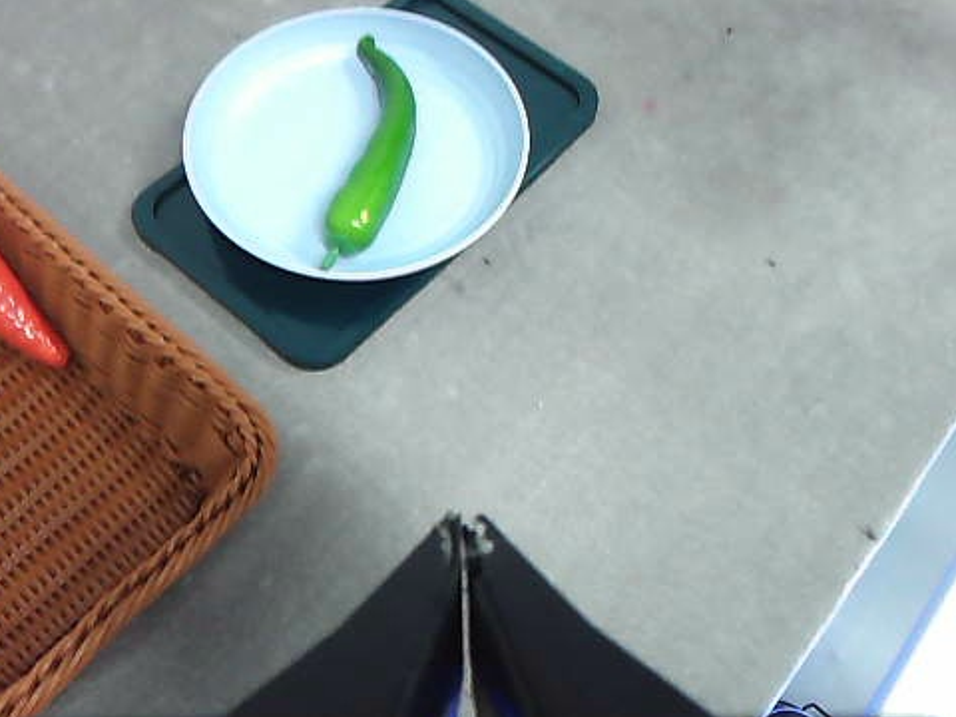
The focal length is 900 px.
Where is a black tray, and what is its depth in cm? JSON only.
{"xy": [311, 321], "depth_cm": 49.9}
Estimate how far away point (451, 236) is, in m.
0.523
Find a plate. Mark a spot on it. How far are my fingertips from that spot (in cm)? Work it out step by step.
Where the fingertips would meet: pixel (464, 546), depth: about 13.3 cm
Plate: pixel (283, 114), depth: about 56.7 cm
Ahead = object depth - fingertip depth = 56.7 - 13.3 = 43.4 cm
Right of the fingertips: about -11.3 cm
Down from the fingertips: about -18.3 cm
Straight-line distance = sqrt(ahead^2 + right^2 + down^2) = sqrt(43.4^2 + (-11.3)^2 + (-18.3)^2) = 48.4 cm
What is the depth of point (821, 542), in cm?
45.1
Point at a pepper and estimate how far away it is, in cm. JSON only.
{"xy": [359, 212], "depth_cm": 50.6}
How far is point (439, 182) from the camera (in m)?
0.545
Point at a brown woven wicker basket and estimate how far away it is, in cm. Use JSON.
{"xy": [14, 502], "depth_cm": 44.0}
